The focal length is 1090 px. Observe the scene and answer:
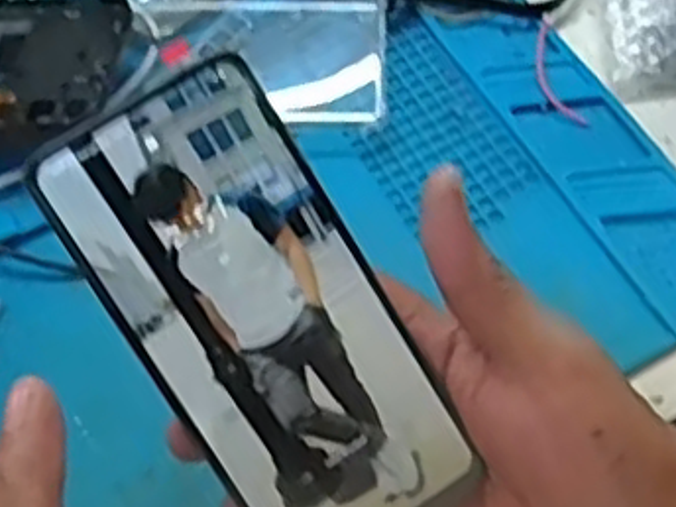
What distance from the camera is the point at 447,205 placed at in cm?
32.8

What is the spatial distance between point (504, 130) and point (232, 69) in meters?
0.20

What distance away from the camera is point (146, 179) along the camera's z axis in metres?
0.33

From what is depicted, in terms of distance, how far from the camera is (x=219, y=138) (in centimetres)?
33.5

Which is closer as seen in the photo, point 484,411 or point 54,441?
point 54,441

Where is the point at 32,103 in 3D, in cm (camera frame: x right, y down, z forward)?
(-13.4, -6.6, 48.9)

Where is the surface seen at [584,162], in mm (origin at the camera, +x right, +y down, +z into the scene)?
(110, -41, 483)

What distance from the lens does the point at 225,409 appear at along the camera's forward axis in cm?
33.8

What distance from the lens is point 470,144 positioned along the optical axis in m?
0.50

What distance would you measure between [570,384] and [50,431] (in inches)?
5.86

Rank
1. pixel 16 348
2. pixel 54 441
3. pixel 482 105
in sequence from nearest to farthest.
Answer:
1. pixel 54 441
2. pixel 16 348
3. pixel 482 105

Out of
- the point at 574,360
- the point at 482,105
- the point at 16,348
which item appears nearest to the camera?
the point at 574,360

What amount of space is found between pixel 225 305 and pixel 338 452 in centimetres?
5.9

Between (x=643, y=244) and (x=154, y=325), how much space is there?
22.6cm

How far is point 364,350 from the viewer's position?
34.8 cm

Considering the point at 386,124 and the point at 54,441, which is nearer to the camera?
the point at 54,441

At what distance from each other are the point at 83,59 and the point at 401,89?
0.476 ft

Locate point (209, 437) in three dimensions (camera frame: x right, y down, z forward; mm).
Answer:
(-39, 57, 338)

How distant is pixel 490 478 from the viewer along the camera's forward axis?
355 mm

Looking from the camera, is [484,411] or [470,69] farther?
[470,69]

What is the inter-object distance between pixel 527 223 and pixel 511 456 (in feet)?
0.51

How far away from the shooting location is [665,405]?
42.8 cm

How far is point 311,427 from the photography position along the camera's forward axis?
0.34m
